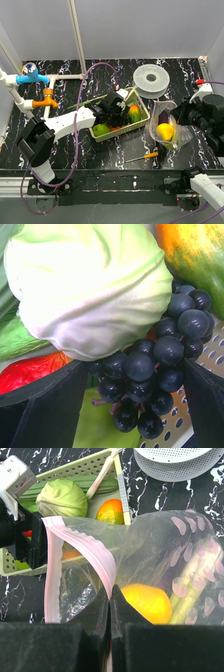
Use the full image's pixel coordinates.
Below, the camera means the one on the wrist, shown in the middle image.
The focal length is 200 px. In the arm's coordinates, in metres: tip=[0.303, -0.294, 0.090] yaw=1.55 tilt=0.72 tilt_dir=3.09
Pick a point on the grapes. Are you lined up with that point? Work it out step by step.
Grapes: at (153, 359)
Spot straight below the gripper: (134, 361)
Error right in the image ~ 0.011 m
Error up in the image ~ 0.008 m
Image right, in the arm's axes = (cos(yaw), sin(yaw)) = (cos(1.55), sin(1.55)) = (0.021, 1.000)
Image up, in the arm's axes = (-sin(yaw), cos(yaw)) = (-1.000, 0.021)
Move = error right * image right + error up * image up = 0.011 * (0.021, 1.000) + 0.008 * (-1.000, 0.021) = (-0.008, 0.011) m
Goal = tip + move = (0.303, -0.294) + (-0.008, 0.011) = (0.295, -0.283) m
Distance to move = sqrt((-0.008)**2 + 0.011**2) = 0.014 m
Lined up (within 0.02 m)? 0.014 < 0.02, so yes
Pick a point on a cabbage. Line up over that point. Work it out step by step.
Cabbage: at (88, 284)
Spot straight below the gripper: (134, 361)
Error right in the image ~ -0.021 m
Error up in the image ~ 0.050 m
Image right, in the arm's axes = (cos(yaw), sin(yaw)) = (cos(1.55), sin(1.55)) = (0.021, 1.000)
Image up, in the arm's axes = (-sin(yaw), cos(yaw)) = (-1.000, 0.021)
Move = error right * image right + error up * image up = -0.021 * (0.021, 1.000) + 0.050 * (-1.000, 0.021) = (-0.050, -0.020) m
Goal = tip + move = (0.303, -0.294) + (-0.050, -0.020) = (0.253, -0.314) m
Distance to move = sqrt((-0.050)**2 + (-0.020)**2) = 0.054 m
Lined up before the move (within 0.02 m)? 0.054 >= 0.02, so no
